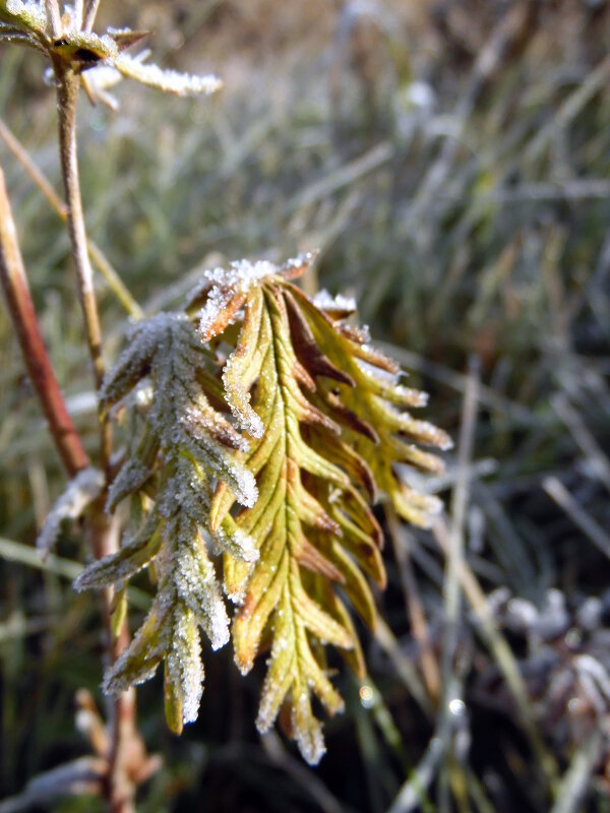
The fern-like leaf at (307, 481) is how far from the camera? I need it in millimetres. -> approximately 138 mm
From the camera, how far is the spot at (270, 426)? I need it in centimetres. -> approximately 13.0 cm
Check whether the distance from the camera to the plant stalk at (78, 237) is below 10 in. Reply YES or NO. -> YES
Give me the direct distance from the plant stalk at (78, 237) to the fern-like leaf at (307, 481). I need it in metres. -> approximately 0.041 m
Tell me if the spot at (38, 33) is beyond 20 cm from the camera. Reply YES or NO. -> NO
